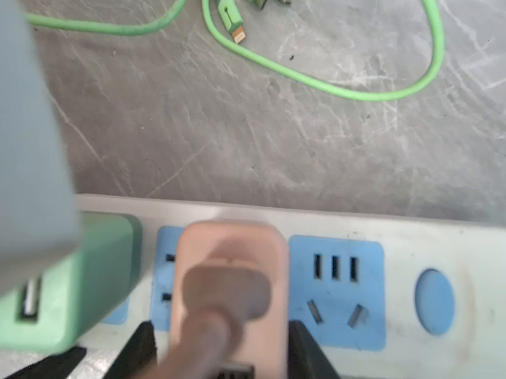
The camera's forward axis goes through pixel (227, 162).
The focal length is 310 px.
Query: What is the 3D position of the white power strip relative to the camera, given as x, y, z in centimeters with axes x forward, y right, z down?
Result: 10.3, 8.9, 6.1
Query: How is the blue switch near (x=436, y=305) positioned relative to the camera? Give its x, y, z in centimeters, where the axes are x forward, y right, z down.
Result: 10.7, 7.4, 4.7
Query: What is the 3D position of the green charger relative to the camera, given as x, y, z in centimeters with axes x forward, y right, z down?
Result: 6.8, -4.0, 3.3
